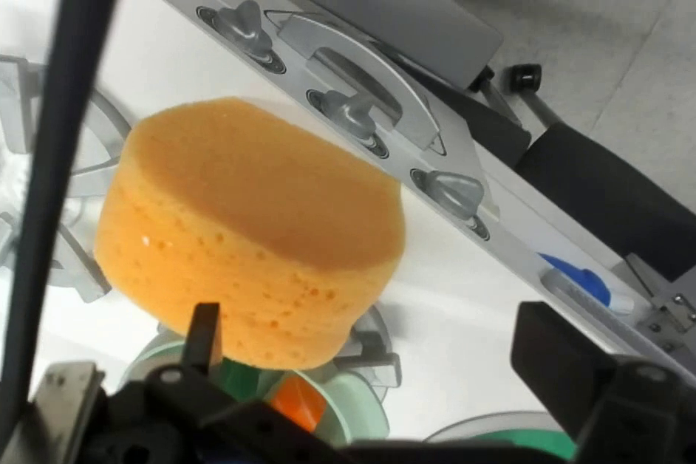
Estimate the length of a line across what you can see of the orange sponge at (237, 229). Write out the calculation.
Physical size ≈ 10.9 cm
Edges: (117, 169), (377, 299)
Size in pixels = sqrt((377 - 117)^2 + (299 - 169)^2) = 291 px
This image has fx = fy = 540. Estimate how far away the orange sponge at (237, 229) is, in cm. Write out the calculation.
Distance = focal length * physical size / size in pixels = 540 * 10.9 / 291 = 20.2 cm
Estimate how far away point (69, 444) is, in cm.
9.2
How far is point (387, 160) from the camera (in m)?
0.30
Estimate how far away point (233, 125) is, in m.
0.24
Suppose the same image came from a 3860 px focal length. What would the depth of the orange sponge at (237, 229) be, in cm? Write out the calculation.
Distance = focal length * physical size / size in pixels = 3860 * 10.9 / 291 = 144.6 cm
